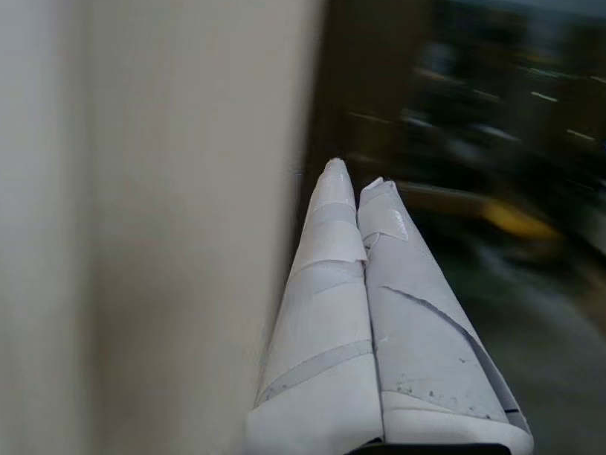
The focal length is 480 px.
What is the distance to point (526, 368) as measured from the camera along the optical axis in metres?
1.94

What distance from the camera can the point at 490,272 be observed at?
2.58 meters

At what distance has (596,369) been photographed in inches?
78.79

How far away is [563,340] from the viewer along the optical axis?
215.5 cm

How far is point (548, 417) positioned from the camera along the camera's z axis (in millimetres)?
1707
